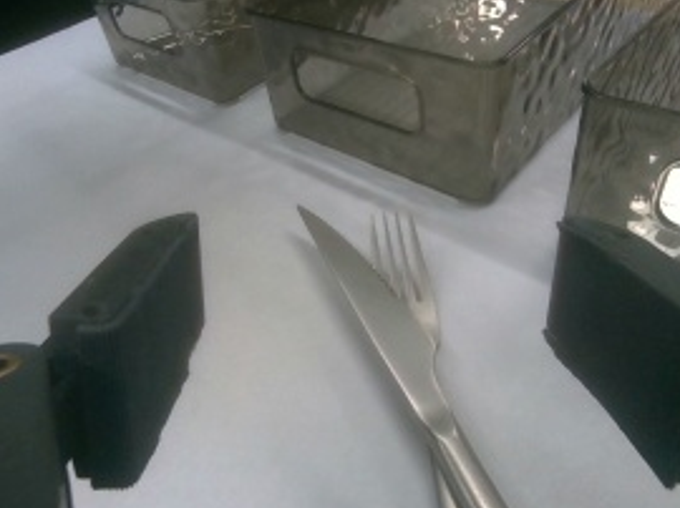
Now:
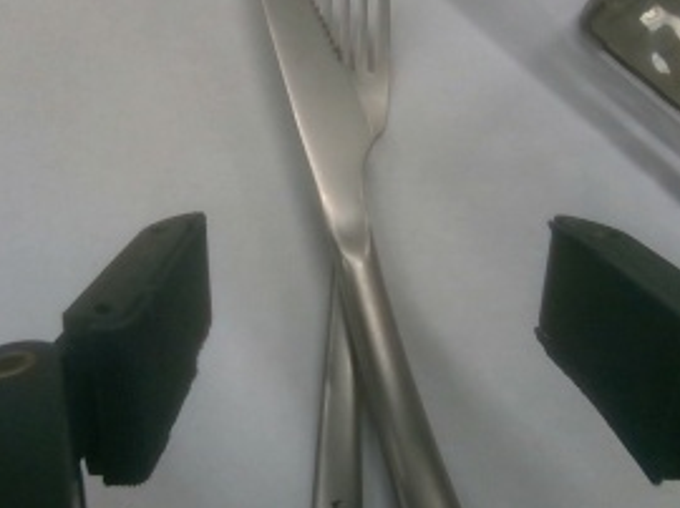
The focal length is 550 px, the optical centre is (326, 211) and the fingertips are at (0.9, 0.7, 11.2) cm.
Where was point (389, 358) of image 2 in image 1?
out of view
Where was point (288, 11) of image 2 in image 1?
[351, 270]
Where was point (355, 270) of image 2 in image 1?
[446, 444]
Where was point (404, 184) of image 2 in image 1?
[469, 378]
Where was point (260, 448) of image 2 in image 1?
out of view
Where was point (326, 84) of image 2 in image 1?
[390, 315]
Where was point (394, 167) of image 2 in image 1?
[456, 368]
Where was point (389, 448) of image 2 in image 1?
out of view
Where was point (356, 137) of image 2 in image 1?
[422, 348]
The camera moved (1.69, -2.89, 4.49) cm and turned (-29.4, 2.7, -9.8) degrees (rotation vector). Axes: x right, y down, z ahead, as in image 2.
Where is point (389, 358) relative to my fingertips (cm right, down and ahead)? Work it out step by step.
In image 1: out of view, so can't triangulate
Depth by eye ≈ 13.4 cm
Right of the camera = (x − centre x) × depth ÷ focal length = (389 − 326) × 13.4 ÷ 550 = 1.5 cm
Down from the camera = (y − centre y) × depth ÷ focal length = (358 − 211) × 13.4 ÷ 550 = 3.6 cm
From the fingertips = (right, down, depth) − fingertips = (1.5, 3.6, 13.4) − (0.9, 0.7, 11.2) = (0.6, 2.9, 2.2) cm
Between the fingers? no
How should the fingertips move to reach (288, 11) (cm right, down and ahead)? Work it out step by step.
In image 1: (351, 270)
Lens distortion: small
With the camera's turn undone = (351, 270) rotated by (29.4, -2.7, 9.8) degrees = (340, -23)
Disparity in x = 340 − 288 = 52 px
Pixels from centre = 340 − 326 = 14 px
Depth = (focal length × move right − pixels from centre × move ahead) ÷ disparity = (550 × 1.69 − 14 × 4.49) ÷ 52 = (929.5 − 62.86) ÷ 52 = 866.64 ÷ 52 = 16.7 cm
Right of the camera = (x − centre x) × depth ÷ focal length = (288 − 326) × 16.7 ÷ 550 = -1.2 cm
Down from the camera = (y − centre y) × depth ÷ focal length = (11 − 211) × 16.7 ÷ 550 = -6.1 cm
From the fingertips = (right, down, depth) − fingertips = (-1.2, -6.1, 16.7) − (0.9, 0.7, 11.2) = (-2.1, -6.8, 5.5) cm
Between the fingers? no
